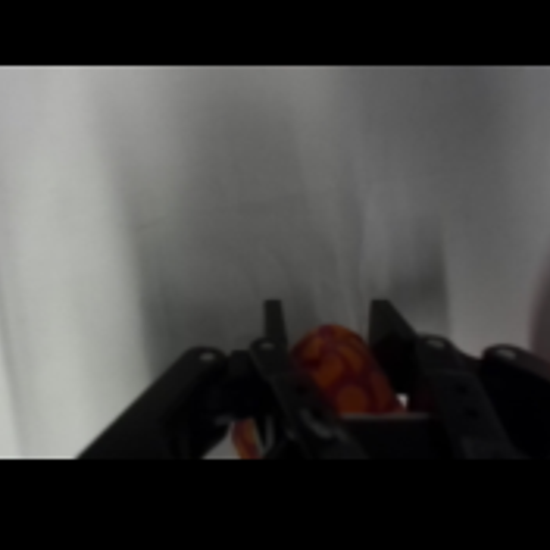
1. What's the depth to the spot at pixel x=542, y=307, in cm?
About 18.1 cm from the camera.
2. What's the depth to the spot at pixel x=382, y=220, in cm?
About 17.4 cm from the camera.
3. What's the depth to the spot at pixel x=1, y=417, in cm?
About 17.3 cm from the camera.
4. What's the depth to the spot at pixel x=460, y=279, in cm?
About 17.8 cm from the camera.
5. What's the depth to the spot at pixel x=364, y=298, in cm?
About 17.6 cm from the camera.
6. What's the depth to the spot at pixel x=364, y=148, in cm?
About 17.1 cm from the camera.
